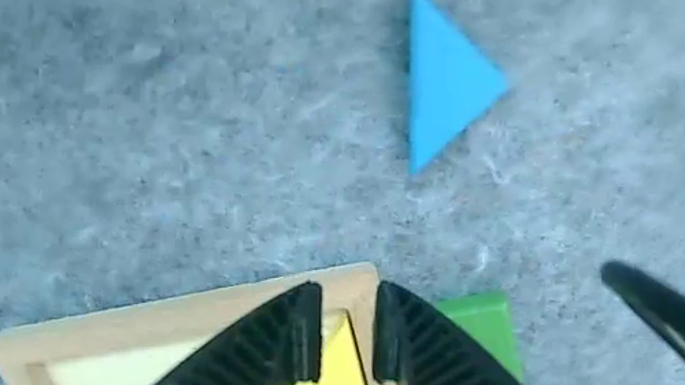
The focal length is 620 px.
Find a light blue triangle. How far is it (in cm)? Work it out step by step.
Location: (450, 84)
Edge pixels: (410, 80), (506, 80)
Apparent span = 506 - 410 = 96 px
True span ≈ 2.3 cm
Distance = focal length × true span / apparent span = 620 × 2.3 / 96 = 14.9 cm
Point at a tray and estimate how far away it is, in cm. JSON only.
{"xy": [130, 334], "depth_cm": 18.5}
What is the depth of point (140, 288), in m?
0.188
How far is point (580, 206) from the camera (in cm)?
17.1
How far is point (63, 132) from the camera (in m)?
0.171
